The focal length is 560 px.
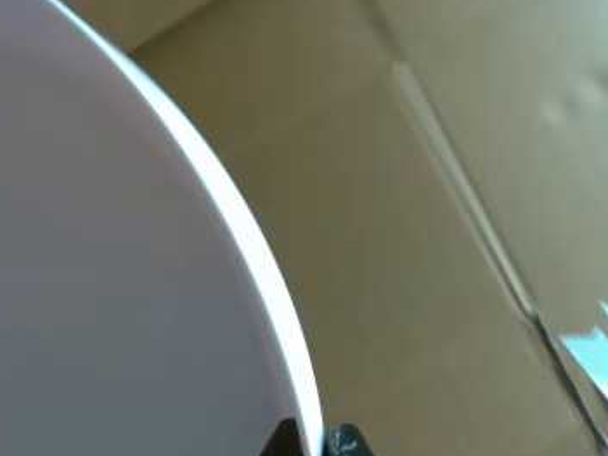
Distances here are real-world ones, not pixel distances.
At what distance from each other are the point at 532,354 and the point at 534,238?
0.486 feet

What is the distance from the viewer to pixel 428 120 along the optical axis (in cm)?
71.0

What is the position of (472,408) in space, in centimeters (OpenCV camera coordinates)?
(21.9, 23.5, 71.7)

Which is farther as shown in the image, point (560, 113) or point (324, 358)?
point (324, 358)

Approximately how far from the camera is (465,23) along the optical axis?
2.276 feet

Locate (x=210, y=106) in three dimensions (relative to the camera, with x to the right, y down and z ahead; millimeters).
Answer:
(-124, -161, 761)

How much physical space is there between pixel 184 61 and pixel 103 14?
4.59 inches

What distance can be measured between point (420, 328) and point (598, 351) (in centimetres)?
22.3

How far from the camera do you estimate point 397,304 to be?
0.731m

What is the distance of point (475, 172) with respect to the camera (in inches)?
27.73

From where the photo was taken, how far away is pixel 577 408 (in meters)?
0.693

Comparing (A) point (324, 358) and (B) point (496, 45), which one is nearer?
(B) point (496, 45)

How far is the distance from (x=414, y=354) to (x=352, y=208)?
207 mm

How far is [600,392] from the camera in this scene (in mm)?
689

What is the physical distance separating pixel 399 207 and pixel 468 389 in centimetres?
25.3

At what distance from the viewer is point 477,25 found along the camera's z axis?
69.2cm

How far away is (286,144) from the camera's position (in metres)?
0.747

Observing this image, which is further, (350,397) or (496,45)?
(350,397)

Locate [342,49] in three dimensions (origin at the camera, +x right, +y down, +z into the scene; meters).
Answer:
(0.049, -0.226, 0.722)

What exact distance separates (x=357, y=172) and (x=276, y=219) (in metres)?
0.125

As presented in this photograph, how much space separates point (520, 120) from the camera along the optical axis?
0.691m
